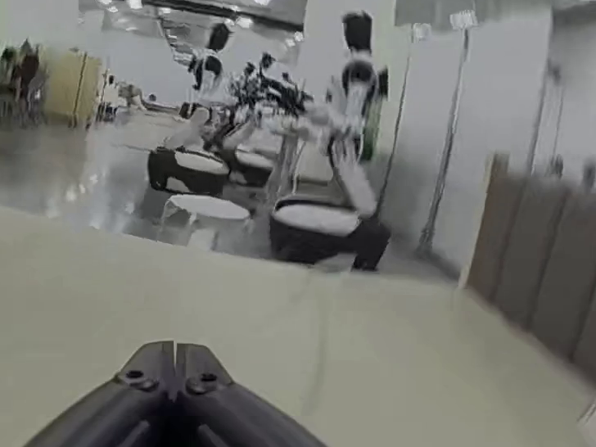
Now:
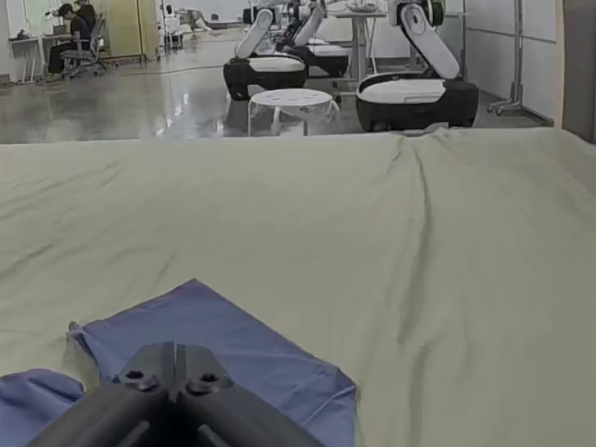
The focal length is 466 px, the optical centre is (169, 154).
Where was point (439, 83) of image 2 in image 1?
[353, 217]
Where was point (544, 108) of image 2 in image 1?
[451, 254]
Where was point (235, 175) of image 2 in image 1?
[141, 283]
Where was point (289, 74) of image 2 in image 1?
[211, 175]
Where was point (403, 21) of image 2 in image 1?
[332, 152]
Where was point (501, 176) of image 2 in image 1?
[396, 335]
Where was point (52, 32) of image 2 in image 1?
out of view
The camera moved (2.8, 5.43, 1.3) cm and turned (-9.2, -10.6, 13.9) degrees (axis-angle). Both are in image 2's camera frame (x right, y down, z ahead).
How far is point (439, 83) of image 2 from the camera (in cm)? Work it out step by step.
Match in image 1: (353, 217)
Lens distortion: too large to triangulate
Depth by eye: about 231.6 cm
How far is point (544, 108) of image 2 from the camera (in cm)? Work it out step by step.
Match in image 1: (451, 254)
Lens distortion: too large to triangulate
Depth by eye: about 245.7 cm
